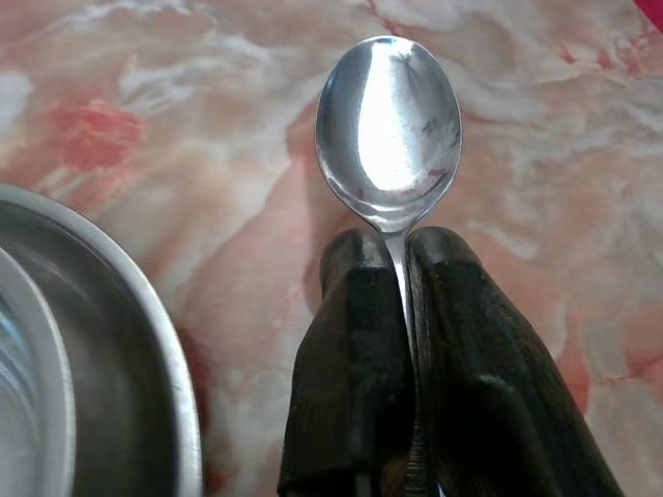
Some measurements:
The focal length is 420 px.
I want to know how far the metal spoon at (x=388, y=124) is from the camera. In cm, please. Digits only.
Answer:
11.7
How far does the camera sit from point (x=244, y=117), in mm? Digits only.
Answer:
196
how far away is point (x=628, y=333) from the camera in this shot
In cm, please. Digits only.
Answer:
16.0
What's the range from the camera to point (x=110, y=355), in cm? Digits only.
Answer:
12.2
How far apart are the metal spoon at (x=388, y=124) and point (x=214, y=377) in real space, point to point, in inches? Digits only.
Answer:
3.8
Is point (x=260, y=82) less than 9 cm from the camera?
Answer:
no
